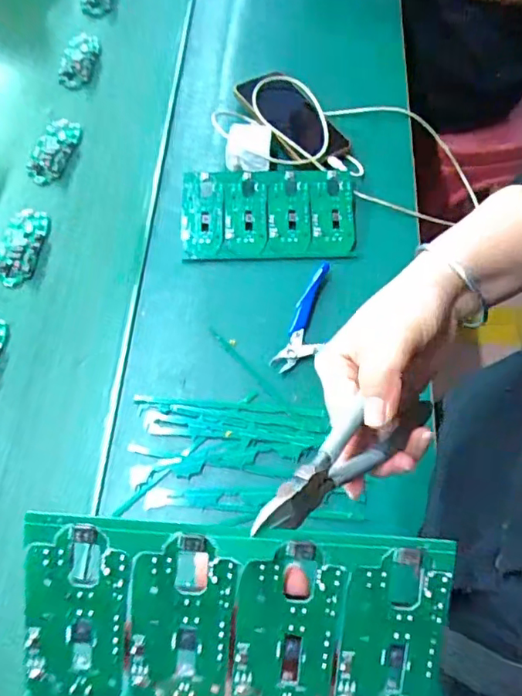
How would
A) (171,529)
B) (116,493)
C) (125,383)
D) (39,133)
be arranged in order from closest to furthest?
(171,529)
(116,493)
(125,383)
(39,133)

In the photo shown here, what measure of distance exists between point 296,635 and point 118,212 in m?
0.503

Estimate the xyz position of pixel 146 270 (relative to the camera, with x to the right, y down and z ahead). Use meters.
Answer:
(-0.126, -0.085, 0.598)

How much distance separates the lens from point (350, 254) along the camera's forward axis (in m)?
0.594

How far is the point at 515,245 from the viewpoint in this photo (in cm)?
31.9

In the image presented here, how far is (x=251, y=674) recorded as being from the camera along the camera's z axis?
254 millimetres

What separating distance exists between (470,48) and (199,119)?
47.9cm

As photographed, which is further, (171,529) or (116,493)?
(116,493)

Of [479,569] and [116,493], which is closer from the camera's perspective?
[479,569]

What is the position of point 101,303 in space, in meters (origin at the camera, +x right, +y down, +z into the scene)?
(-0.169, -0.047, 0.578)

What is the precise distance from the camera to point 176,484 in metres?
0.485

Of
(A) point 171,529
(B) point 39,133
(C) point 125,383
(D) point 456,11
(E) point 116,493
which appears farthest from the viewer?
(D) point 456,11

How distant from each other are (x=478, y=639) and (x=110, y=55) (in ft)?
2.476

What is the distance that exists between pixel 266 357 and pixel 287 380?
0.104ft

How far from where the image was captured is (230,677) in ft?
0.832

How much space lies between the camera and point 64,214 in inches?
24.23

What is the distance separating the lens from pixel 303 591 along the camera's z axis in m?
0.252

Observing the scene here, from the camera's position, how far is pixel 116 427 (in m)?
0.512

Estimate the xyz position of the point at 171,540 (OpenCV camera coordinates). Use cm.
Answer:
(-4.0, 8.5, 24.0)

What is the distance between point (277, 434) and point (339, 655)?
25.9 cm

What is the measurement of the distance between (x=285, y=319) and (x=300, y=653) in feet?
1.153

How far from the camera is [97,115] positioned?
67.7 centimetres

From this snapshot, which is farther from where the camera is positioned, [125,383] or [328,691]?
[125,383]
